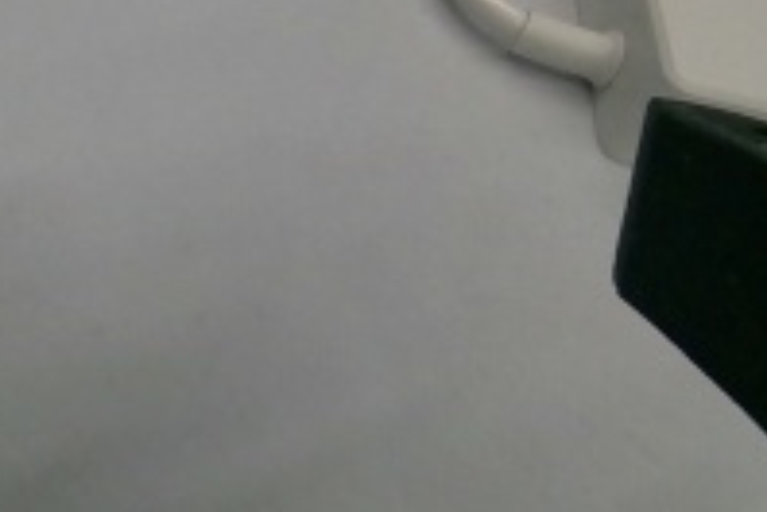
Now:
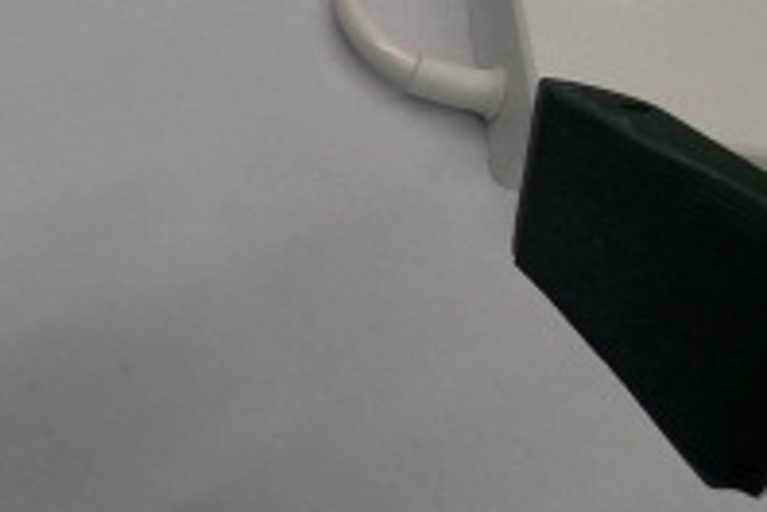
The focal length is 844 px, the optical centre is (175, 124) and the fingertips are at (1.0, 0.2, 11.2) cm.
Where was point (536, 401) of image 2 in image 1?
[653, 397]
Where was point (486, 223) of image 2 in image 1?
[595, 200]
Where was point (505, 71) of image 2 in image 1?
[623, 36]
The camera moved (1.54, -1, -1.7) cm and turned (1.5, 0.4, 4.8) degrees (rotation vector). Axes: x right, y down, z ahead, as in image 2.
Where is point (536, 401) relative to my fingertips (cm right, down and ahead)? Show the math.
Same point in image 1: (653, 397)
Lens distortion: small
With the camera's turn undone = (653, 397) rotated by (-1.5, -0.4, -4.8) degrees = (671, 379)
Parallax in x = 671 - 536 = 135 px
Pixels from centre = 671 - 175 = 496 px
Depth = (focal length × move right - pixels from centre × move ahead) / parallax = (844 × 1.54 - 496 × (-1.7)) / 135 = (1299.76 - (-843.2)) / 135 = 2142.96 / 135 = 15.9 cm
Right of the camera = (x - centre x) × depth / focal length = (536 - 175) × 15.9 / 844 = 6.8 cm
Down from the camera = (y - centre y) × depth / focal length = (401 - 124) × 15.9 / 844 = 5.2 cm
From the fingertips = (right, down, depth) - fingertips = (6.8, 5.2, 15.9) - (1.0, 0.2, 11.2) = (5.8, 5.0, 4.7) cm
Would the fingertips close on that exact spot? no
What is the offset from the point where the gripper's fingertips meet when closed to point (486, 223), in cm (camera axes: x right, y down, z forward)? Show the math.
Same point in image 1: (595, 200)
Lens distortion: small
With the camera's turn undone = (595, 200) rotated by (-1.5, -0.4, -4.8) degrees = (594, 187)
Parallax in x = 594 - 486 = 108 px
Pixels from centre = 594 - 175 = 419 px
Depth = (focal length × move right - pixels from centre × move ahead) / parallax = (844 × 1.54 - 419 × (-1.7)) / 108 = (1299.76 - (-712.3)) / 108 = 2012.06 / 108 = 18.6 cm
Right of the camera = (x - centre x) × depth / focal length = (486 - 175) × 18.6 / 844 = 6.9 cm
Down from the camera = (y - centre y) × depth / focal length = (223 - 124) × 18.6 / 844 = 2.2 cm
From the fingertips = (right, down, depth) - fingertips = (6.9, 2.2, 18.6) - (1.0, 0.2, 11.2) = (5.9, 2.0, 7.4) cm
Would the fingertips close on that exact spot? no
